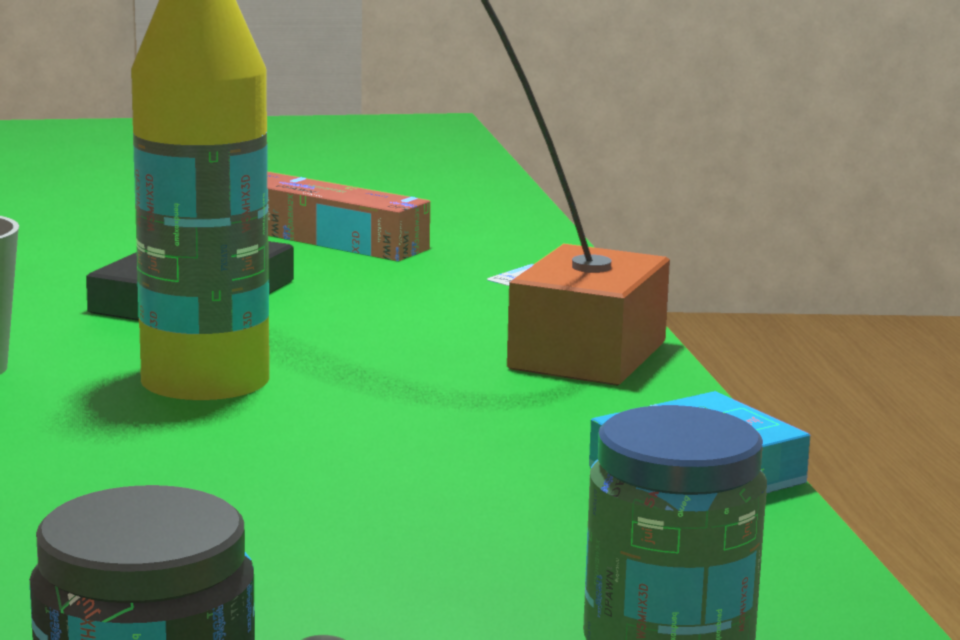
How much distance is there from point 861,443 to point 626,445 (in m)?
2.664

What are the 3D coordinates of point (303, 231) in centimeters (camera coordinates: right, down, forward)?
(-13.2, -6.6, 143.4)

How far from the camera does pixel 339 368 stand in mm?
1167

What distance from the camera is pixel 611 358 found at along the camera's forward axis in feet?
3.749

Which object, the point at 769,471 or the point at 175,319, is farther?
the point at 175,319

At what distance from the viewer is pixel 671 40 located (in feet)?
12.833

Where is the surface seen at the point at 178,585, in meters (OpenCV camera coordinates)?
(-0.104, 0.092, 0.662)

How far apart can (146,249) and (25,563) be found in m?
0.254

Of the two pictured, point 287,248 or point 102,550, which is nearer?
point 102,550

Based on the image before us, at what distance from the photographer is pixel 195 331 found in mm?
1096

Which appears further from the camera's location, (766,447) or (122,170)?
(122,170)

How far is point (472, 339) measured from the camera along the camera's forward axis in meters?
1.227

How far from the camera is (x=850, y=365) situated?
377.6 centimetres

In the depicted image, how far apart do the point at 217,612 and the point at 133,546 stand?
1.47 inches

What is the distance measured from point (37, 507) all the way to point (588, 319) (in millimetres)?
353

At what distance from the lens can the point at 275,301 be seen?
129.5 centimetres

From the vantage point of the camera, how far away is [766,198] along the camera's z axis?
401.8cm
